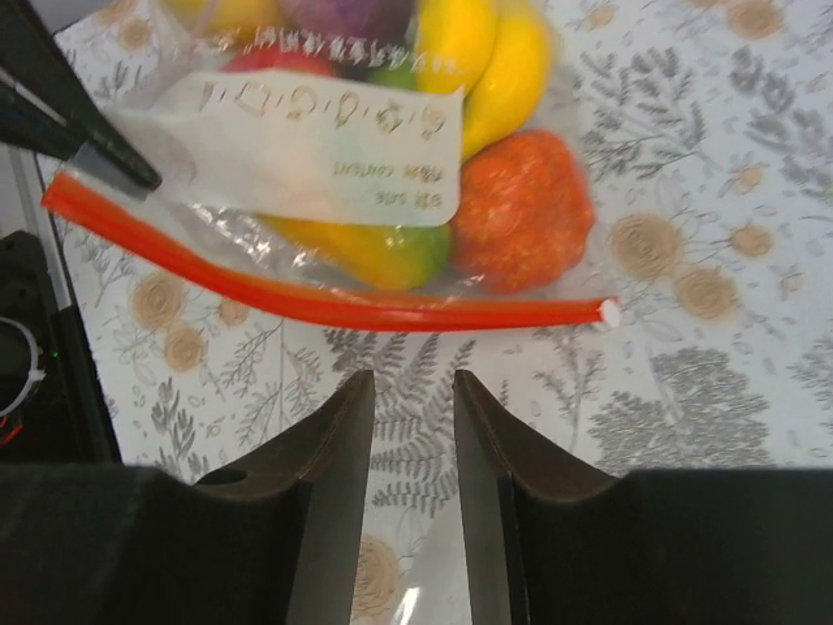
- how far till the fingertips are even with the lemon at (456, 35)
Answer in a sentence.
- Counting only the direction the gripper points, the lemon at (456, 35) is ahead of the jaw tips by 15 cm.
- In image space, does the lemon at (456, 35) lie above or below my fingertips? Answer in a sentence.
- In the image, the lemon at (456, 35) is above the fingertips.
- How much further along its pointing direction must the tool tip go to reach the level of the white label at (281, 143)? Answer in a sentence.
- The approach depth from the fingertips to the white label at (281, 143) is about 8 cm.
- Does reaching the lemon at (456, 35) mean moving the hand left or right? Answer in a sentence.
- With respect to the fingers, the lemon at (456, 35) is located on the right.
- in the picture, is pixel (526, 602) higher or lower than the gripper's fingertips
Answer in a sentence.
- Pixel (526, 602) is lower in the picture.
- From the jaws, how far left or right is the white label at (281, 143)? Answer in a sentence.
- To be in line with the white label at (281, 143), the fingertips should slide 5 cm to the left.
